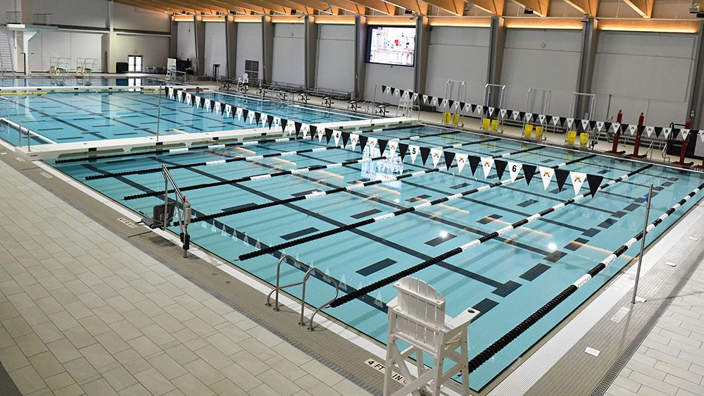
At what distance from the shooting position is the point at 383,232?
819 centimetres

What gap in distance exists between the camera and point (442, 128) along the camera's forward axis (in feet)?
62.6

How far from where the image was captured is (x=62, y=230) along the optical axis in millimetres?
6746

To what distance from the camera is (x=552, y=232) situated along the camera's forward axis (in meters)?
8.75

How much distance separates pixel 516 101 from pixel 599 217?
1140cm

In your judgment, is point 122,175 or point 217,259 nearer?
point 217,259

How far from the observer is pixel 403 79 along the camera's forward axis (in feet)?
77.6

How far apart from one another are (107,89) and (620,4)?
20039 millimetres

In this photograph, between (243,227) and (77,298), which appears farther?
(243,227)

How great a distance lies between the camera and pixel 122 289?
5281 mm

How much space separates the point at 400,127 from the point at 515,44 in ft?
17.3

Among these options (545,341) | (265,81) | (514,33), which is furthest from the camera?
(265,81)

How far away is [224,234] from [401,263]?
98.6 inches

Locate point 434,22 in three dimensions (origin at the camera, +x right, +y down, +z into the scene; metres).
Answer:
(3.22, -6.88, 21.97)

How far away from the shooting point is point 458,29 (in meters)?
21.4

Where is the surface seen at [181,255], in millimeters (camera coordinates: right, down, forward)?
(-1897, 640, 6238)

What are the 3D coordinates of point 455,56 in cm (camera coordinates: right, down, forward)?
(400, -550, 2169)

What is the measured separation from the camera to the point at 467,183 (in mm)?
11500

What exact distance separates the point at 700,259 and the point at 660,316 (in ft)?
7.63

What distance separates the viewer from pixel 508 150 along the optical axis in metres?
15.6

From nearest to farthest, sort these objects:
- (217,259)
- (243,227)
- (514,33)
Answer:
(217,259)
(243,227)
(514,33)

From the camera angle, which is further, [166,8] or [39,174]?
[166,8]

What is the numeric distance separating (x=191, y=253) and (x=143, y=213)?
2.39 meters
